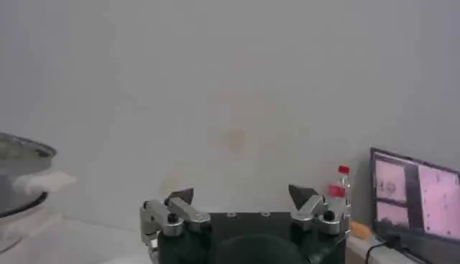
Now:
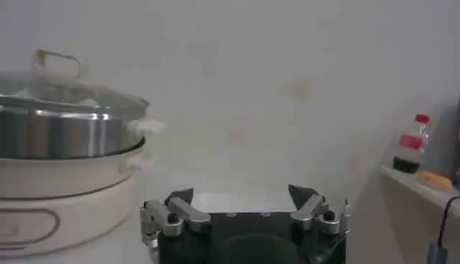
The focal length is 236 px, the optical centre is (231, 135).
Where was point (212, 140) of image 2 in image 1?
[142, 192]
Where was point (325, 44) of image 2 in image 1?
[257, 99]
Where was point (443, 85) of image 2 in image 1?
[356, 140]
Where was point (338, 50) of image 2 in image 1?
[269, 105]
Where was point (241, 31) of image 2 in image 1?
[178, 81]
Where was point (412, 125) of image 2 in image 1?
[336, 175]
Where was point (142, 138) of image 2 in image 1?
[42, 194]
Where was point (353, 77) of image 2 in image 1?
[283, 130]
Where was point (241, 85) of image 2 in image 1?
[176, 134]
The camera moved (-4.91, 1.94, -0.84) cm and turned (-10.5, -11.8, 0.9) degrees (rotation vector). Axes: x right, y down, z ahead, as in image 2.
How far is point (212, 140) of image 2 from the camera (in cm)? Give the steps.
Match in image 1: (142, 192)
Lens distortion: small
With the camera's turn undone = (142, 192) rotated by (10.5, 11.8, -0.9) degrees = (196, 147)
Disparity in x = 196 - 212 = -16 px
Pixels from centre = 196 - 231 = -35 px
Depth = (focal length * move right - pixels from centre * move ahead) / disparity = (236 * (-4.91) - (-35) * (-0.84)) / (-16) = (-1158.76 - 29.4) / (-16) = -1188.16 / (-16) = 74.3 cm
